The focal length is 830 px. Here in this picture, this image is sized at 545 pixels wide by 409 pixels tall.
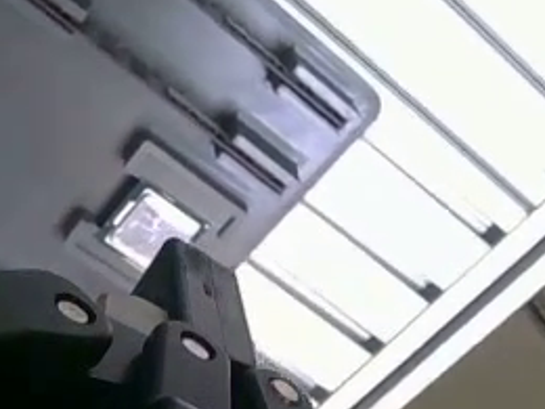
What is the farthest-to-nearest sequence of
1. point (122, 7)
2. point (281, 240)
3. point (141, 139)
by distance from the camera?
point (281, 240), point (141, 139), point (122, 7)

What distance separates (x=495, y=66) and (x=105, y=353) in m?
0.298

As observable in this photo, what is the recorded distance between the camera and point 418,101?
0.376 metres

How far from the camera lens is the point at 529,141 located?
1.279ft

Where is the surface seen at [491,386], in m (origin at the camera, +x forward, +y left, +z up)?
(0.841, -0.216, -0.182)

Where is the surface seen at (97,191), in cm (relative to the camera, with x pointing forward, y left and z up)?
(36.7, 7.8, 0.6)

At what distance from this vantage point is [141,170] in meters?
0.357

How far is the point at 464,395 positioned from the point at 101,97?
2.008 ft

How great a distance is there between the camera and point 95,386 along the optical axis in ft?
0.348

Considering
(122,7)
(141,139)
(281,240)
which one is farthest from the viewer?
(281,240)

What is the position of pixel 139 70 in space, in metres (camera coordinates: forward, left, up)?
(0.347, 0.056, 0.055)

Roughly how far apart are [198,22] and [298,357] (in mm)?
178

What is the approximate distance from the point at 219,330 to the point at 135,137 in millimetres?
237

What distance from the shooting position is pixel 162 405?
0.311 ft

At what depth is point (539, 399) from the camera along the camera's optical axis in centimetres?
85.0

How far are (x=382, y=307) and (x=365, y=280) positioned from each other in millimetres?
19

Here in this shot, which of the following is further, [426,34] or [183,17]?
[426,34]

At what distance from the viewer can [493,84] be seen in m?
0.377

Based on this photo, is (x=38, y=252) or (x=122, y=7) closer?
(x=122, y=7)

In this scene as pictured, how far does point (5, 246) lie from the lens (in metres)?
0.373

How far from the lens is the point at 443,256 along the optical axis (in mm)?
409

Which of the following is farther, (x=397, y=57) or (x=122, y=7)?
(x=397, y=57)

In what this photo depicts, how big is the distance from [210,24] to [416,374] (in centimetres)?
20.9
